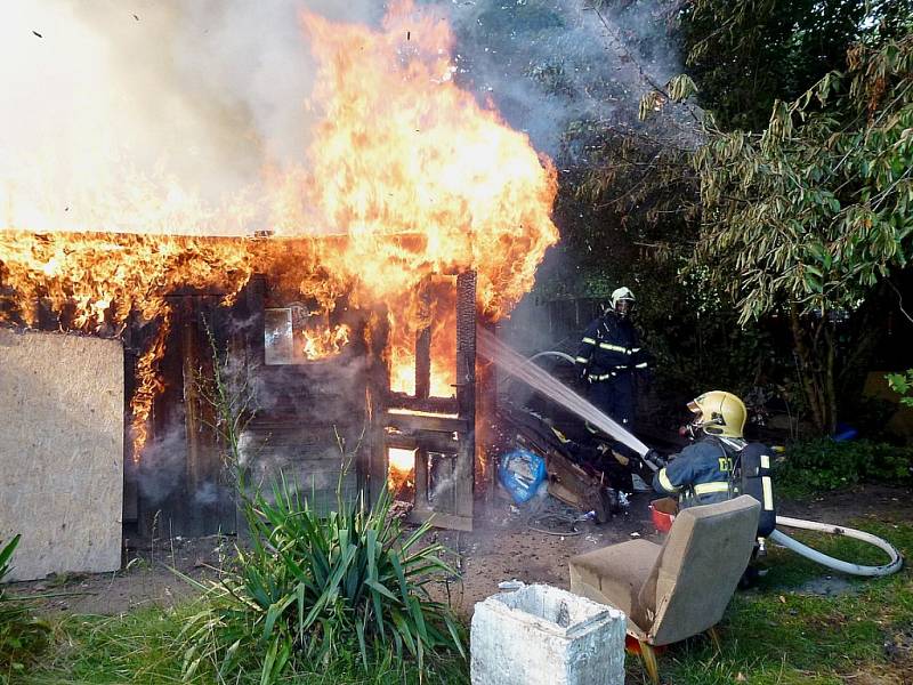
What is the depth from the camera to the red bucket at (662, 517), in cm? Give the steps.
Edge pixels: (664, 497), (663, 534)
Physical size parallel to the image plane ≈ 29.7 cm
Apparent size = √((664 − 663)² + (534 − 497)²) = 37 px
Focal length ≈ 650 px
Depth = focal length × physical size / apparent size = 650 × 29.7 / 37 = 521.8 cm
